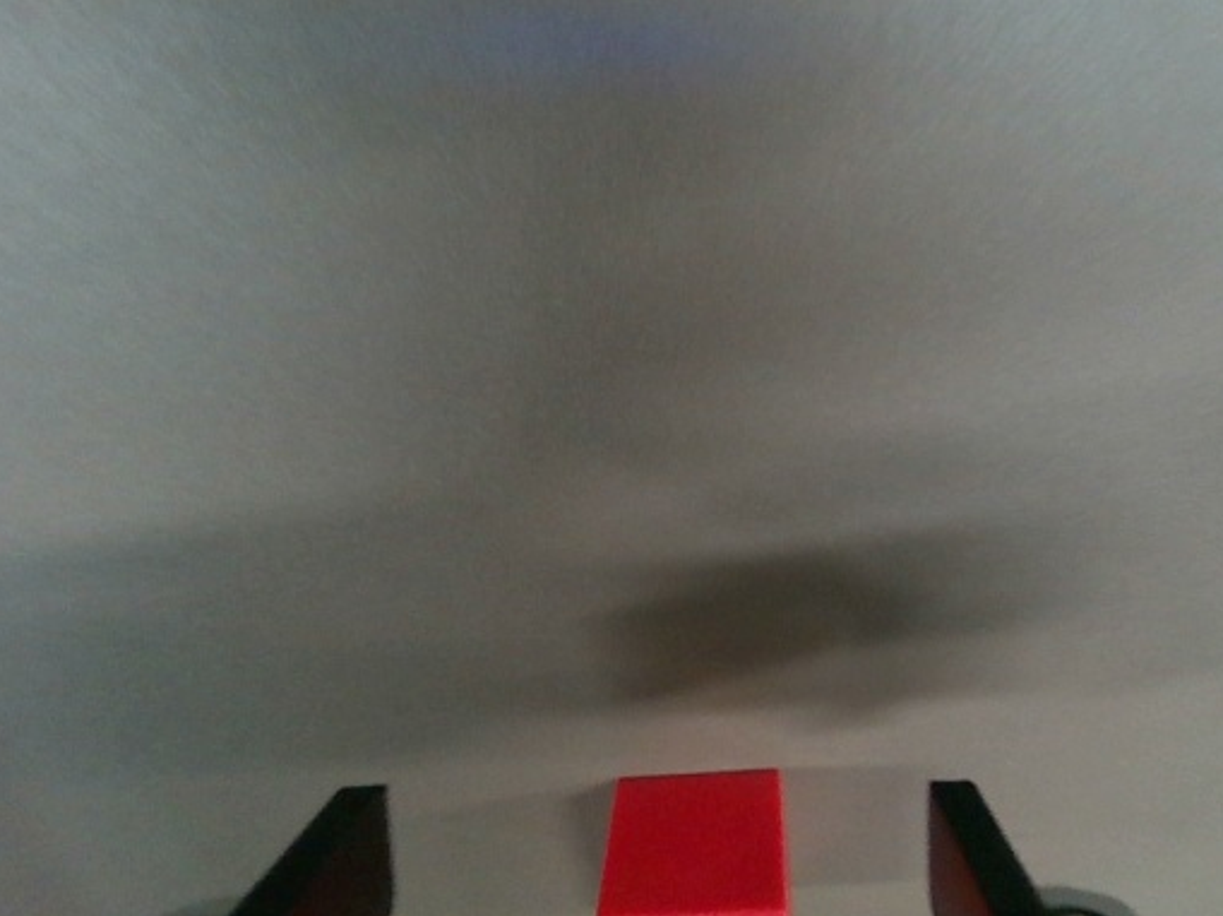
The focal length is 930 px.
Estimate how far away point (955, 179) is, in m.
0.14
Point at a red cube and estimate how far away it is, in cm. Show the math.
Position in the image: (697, 895)
Edges: (596, 911), (788, 897)
Span in the image = √((788 - 596)² + (911 - 897)²) = 193 px
Actual span ≈ 3.6 cm
Depth = focal length × actual span / span in the image = 930 × 3.6 / 193 = 17.3 cm
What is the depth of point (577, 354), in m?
0.16
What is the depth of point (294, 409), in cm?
16.1
